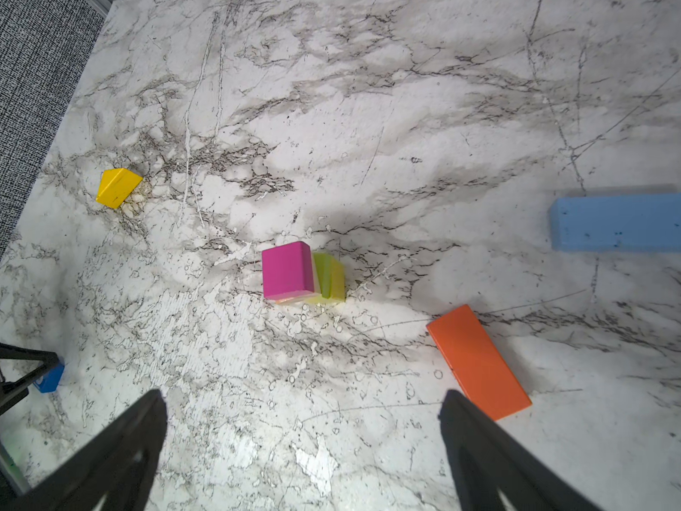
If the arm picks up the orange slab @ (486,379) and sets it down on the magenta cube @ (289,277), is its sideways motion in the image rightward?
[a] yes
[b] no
b
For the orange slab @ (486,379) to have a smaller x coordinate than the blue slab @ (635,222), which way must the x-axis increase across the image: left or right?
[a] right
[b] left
a
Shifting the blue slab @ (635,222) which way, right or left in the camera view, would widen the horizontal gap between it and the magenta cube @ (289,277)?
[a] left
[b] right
b
